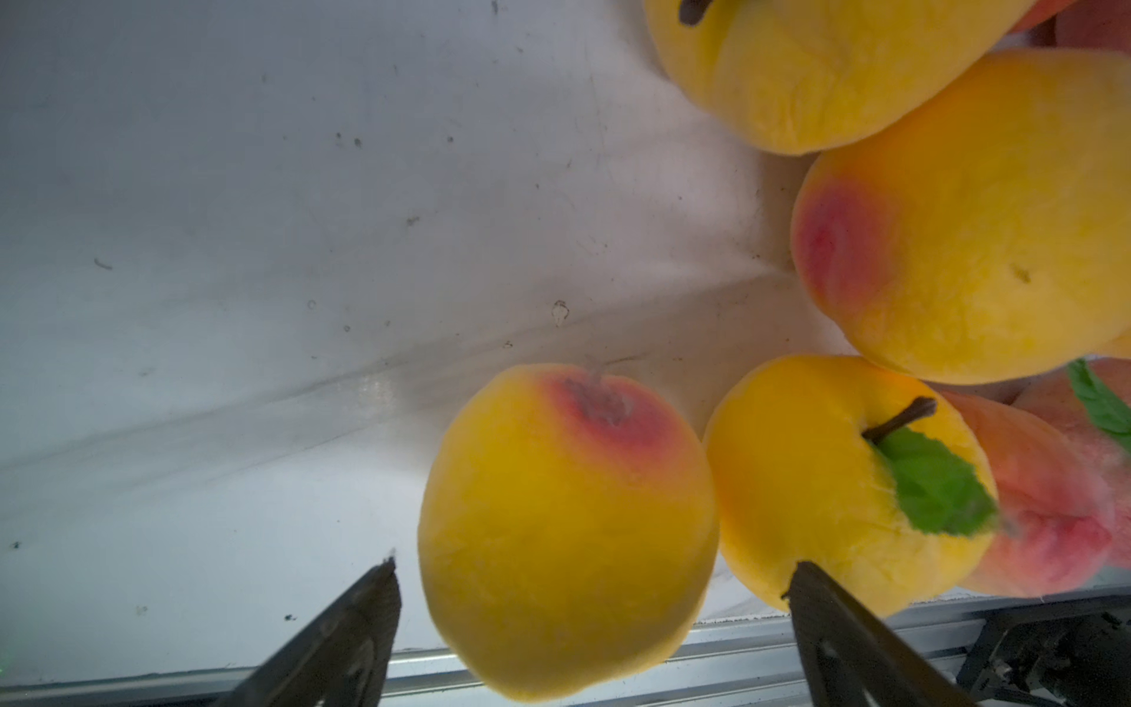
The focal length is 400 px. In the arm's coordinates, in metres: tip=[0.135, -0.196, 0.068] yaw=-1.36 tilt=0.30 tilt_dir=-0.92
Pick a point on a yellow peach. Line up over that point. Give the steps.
Yellow peach: at (569, 532)
Spot straight below the gripper: (581, 578)
Gap right in the image ≈ -0.004 m
Gap up in the image ≈ 0.023 m
Image right, in the arm's axes = (cos(yaw), sin(yaw)) = (cos(-1.36), sin(-1.36)) = (0.209, -0.978)
Image up, in the arm's axes = (-sin(yaw), cos(yaw)) = (0.978, 0.209)
Move = gap right · image right + gap up · image up = -0.004 · (0.209, -0.978) + 0.023 · (0.978, 0.209) = (0.022, 0.009) m
Target = tip + move = (0.135, -0.196) + (0.022, 0.009) = (0.157, -0.187) m
Length of the move = √(0.022² + 0.009²) = 0.024 m
Already lined up (within 0.02 m)? 0.024 ≥ 0.02, so no
